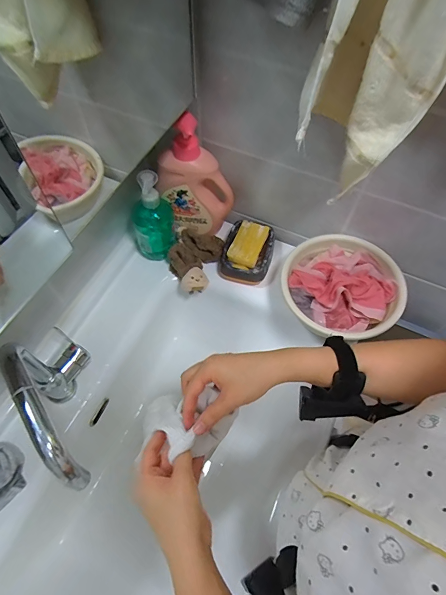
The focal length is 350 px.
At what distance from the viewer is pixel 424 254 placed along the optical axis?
61.8 centimetres

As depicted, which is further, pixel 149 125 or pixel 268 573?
pixel 149 125

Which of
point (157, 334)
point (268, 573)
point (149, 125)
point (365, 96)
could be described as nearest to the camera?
point (268, 573)

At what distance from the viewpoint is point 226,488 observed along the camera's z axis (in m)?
0.593

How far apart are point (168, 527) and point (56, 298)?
41.0 centimetres

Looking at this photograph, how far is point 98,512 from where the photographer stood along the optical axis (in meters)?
0.601

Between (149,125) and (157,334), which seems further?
(157,334)

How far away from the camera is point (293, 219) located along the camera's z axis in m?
0.697

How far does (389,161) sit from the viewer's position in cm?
50.6

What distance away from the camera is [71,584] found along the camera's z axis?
522 mm

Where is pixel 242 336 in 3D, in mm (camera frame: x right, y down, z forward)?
(42, 82, 722)

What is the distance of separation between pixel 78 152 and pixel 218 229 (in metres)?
0.351

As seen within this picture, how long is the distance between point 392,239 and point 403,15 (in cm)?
37.2

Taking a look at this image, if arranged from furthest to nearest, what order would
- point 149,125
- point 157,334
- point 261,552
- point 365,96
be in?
point 157,334, point 149,125, point 261,552, point 365,96

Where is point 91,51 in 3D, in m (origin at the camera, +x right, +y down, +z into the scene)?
(-0.191, -0.359, 0.523)

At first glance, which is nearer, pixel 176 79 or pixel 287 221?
pixel 176 79

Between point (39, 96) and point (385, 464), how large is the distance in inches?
26.73

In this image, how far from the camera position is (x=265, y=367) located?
378mm

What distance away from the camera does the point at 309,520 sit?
1.008 feet

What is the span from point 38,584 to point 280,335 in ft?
1.778

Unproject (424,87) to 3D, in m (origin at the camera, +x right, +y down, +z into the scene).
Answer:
(0.197, -0.205, 0.345)

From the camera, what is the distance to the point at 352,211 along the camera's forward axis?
2.031 ft

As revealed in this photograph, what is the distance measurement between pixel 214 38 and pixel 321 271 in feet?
1.265
